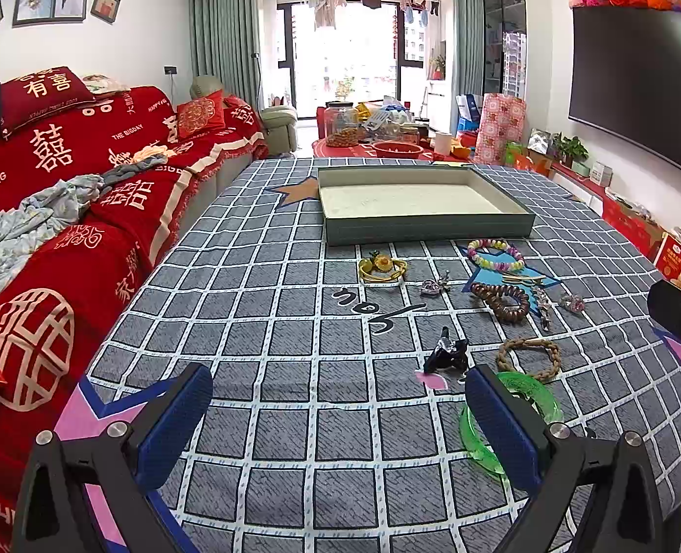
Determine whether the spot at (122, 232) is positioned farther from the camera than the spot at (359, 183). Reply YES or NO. YES
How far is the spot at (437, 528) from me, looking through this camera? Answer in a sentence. The depth is 11.2 cm.
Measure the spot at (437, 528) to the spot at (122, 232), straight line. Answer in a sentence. The distance is about 99.8 cm.
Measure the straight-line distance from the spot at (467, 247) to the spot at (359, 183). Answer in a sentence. My estimate is 23.9 cm.
